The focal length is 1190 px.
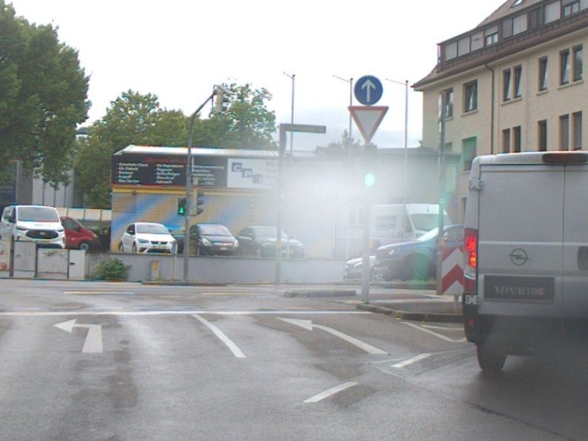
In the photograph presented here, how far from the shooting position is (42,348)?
13.1 meters

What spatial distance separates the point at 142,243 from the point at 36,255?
475cm

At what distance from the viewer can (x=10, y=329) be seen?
50.4 feet

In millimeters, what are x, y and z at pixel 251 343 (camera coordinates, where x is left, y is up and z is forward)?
(508, -1396, 14108)

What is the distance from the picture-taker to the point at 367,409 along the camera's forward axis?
9.55 m

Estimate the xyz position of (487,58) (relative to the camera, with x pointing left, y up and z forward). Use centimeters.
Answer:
(-1071, 861, 6652)

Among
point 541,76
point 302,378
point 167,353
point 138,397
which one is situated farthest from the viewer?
point 541,76

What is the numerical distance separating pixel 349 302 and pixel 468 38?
4963 cm

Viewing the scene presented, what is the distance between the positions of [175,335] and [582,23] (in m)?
47.0

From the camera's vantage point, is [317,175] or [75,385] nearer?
[75,385]

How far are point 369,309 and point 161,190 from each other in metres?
44.5

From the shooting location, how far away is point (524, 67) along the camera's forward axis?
63.8 meters

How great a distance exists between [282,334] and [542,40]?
48.5 m

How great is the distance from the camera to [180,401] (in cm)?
962

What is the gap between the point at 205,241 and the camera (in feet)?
156

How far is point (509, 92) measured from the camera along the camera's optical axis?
66323 millimetres

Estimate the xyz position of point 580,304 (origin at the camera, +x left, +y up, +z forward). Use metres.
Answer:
(-2.70, -0.76, 11.34)

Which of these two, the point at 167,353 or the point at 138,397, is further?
the point at 167,353

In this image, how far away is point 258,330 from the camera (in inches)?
637

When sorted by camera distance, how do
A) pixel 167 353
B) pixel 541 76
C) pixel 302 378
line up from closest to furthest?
pixel 302 378
pixel 167 353
pixel 541 76

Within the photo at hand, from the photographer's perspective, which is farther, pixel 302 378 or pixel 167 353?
pixel 167 353

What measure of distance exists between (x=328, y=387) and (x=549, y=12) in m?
54.4

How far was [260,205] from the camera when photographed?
211 ft
